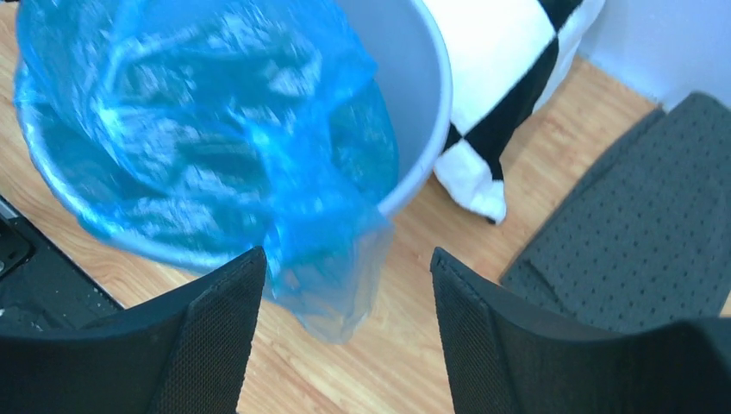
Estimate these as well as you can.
Which is closer to where the photo was taken from, the point at column 128, row 287 or the point at column 681, row 98?
=> the point at column 128, row 287
Out of the point at column 254, row 244 and the point at column 119, row 254, which is closer in?
=> the point at column 254, row 244
Looking at this photo, what's the depth of the point at column 516, row 159? Roughly is fine.
=> roughly 21 in
Does the point at column 409, row 279 fall at a range of less than 30 in from the camera?
=> yes
